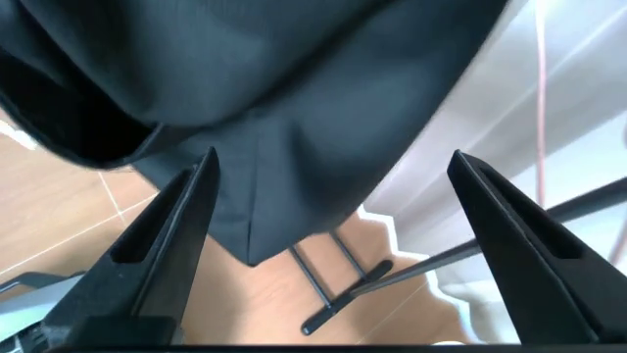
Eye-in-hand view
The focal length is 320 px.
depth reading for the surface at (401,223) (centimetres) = 120
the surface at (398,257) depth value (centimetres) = 122
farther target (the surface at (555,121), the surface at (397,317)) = surface at (397,317)
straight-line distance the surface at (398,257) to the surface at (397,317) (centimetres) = 21
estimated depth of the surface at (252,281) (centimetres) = 110
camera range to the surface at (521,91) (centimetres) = 61
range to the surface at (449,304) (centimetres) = 119
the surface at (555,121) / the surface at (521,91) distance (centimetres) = 8
